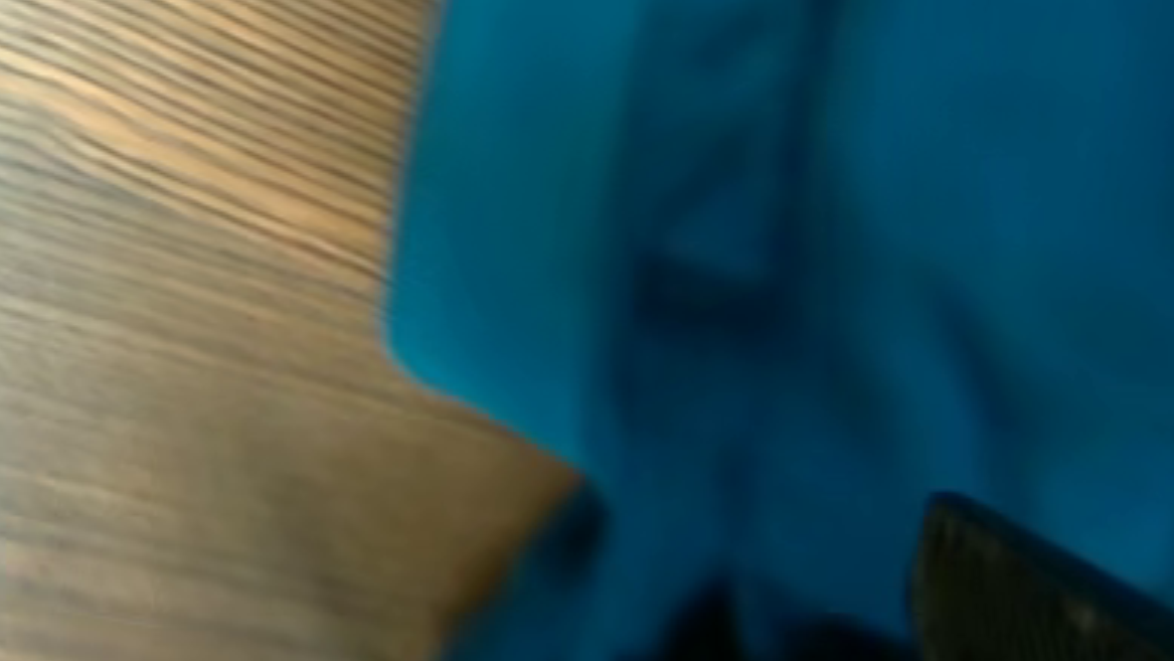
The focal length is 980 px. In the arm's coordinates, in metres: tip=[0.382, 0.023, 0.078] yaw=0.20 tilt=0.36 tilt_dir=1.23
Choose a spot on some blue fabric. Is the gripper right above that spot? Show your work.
Blue fabric: pixel (906, 191)
Where the gripper would land: (344, 301)
Gap right in the image ~ 0.084 m
Gap up in the image ~ 0.026 m
Image right, in the arm's axes = (cos(yaw), sin(yaw)) = (cos(0.20), sin(0.20)) = (0.980, 0.199)
Image up, in the arm's axes = (-sin(yaw), cos(yaw)) = (-0.199, 0.980)
Move = gap right * image right + gap up * image up = 0.084 * (0.980, 0.199) + 0.026 * (-0.199, 0.980) = (0.077, 0.042) m
New position = tip + move = (0.382, 0.023) + (0.077, 0.042) = (0.459, 0.065) m
Distance to move = sqrt(0.077**2 + 0.042**2) = 0.088 m
Lined up (within 0.02 m)? 0.088 >= 0.02, so no
